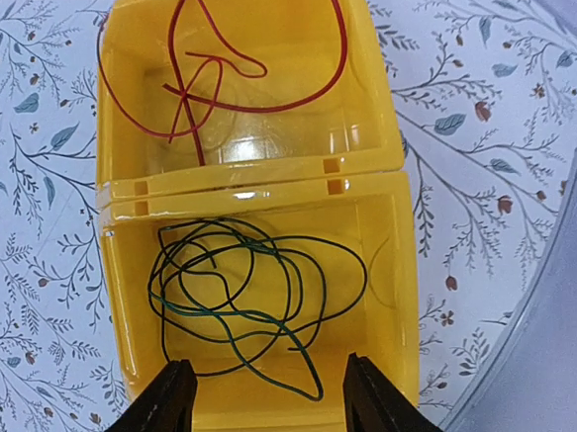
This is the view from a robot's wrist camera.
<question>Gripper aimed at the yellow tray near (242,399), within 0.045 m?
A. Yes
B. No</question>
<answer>B</answer>
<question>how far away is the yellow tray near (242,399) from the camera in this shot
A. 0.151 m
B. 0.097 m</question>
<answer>A</answer>
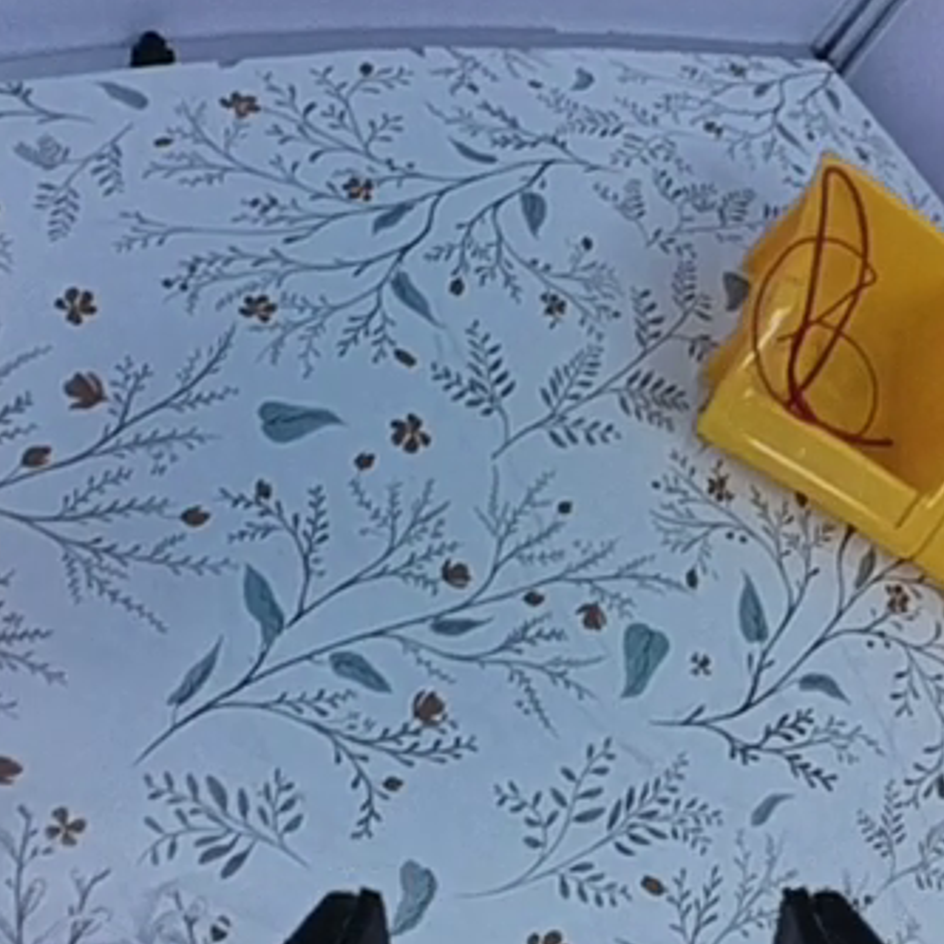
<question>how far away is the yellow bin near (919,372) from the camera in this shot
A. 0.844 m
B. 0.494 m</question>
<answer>B</answer>
